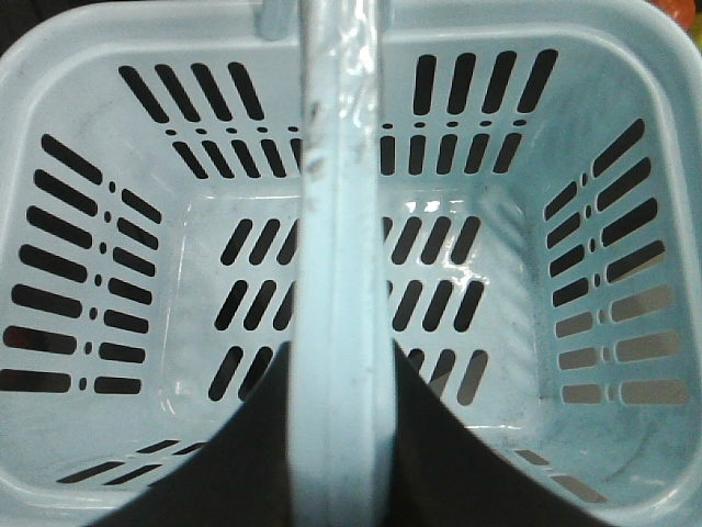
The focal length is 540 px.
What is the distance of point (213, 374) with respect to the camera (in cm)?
32.8

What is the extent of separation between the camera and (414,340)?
1.051ft

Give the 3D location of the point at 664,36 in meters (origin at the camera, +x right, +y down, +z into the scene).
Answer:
(0.117, -0.073, 0.194)

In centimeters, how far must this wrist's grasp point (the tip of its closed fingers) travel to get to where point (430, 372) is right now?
20.7

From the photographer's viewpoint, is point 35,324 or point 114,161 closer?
point 35,324

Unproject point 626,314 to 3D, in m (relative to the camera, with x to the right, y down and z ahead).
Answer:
(0.119, 0.030, 0.224)

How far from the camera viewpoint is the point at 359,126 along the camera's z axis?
3.74 inches

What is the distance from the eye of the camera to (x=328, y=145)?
94mm

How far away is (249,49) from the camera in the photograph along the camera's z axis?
23.0cm

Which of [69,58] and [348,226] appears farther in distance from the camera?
[69,58]

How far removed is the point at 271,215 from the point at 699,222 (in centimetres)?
23.8

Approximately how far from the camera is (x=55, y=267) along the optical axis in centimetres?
24.8

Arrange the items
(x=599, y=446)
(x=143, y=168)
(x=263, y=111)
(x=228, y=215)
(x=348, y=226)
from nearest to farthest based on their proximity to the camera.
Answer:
(x=348, y=226) < (x=599, y=446) < (x=263, y=111) < (x=143, y=168) < (x=228, y=215)

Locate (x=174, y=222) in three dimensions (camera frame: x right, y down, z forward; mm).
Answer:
(-102, -11, 344)

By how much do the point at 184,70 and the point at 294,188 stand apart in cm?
12.4

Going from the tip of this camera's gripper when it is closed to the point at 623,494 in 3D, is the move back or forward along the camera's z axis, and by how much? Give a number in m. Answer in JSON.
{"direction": "forward", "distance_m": 0.054}

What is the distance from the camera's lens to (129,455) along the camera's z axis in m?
0.252

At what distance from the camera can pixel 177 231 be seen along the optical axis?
13.64 inches

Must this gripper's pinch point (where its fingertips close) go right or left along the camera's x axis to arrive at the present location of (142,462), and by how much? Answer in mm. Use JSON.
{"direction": "left", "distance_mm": 83}

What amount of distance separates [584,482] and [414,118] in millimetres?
176

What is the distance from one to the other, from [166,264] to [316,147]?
0.266m

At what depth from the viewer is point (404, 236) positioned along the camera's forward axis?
0.342m

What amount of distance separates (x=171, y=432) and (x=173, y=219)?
0.127m

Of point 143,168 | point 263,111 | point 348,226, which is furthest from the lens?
point 143,168

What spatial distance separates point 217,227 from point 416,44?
0.184 metres

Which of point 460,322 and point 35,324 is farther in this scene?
point 460,322

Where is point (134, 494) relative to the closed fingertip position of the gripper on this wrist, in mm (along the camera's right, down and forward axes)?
(-65, 51, 55)
